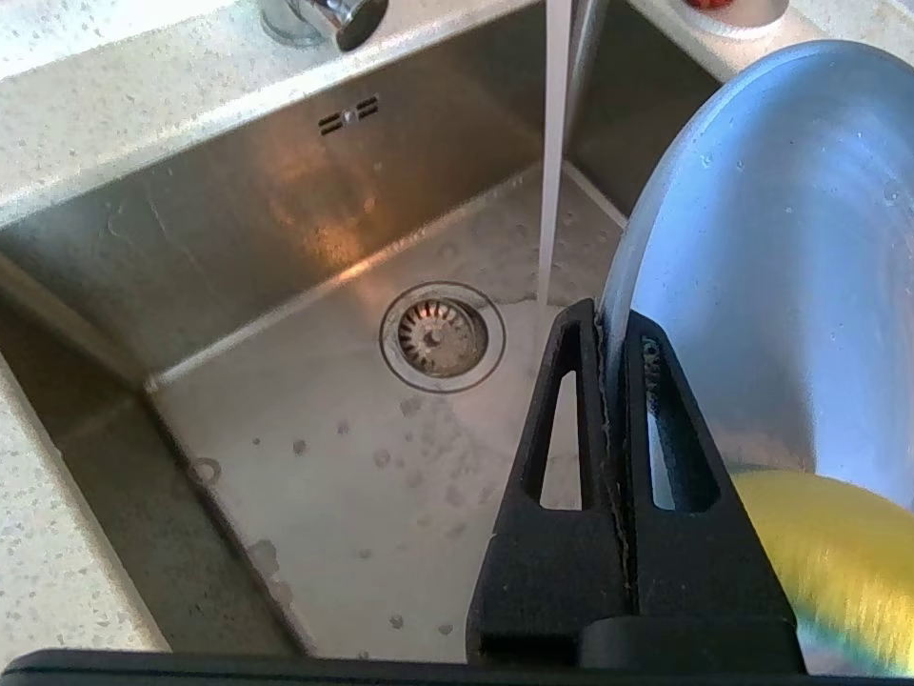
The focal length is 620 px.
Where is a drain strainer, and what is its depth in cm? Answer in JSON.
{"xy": [444, 330], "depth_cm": 61.2}
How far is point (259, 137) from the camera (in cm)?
44.2
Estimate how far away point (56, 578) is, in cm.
28.1
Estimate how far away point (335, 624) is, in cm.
48.7
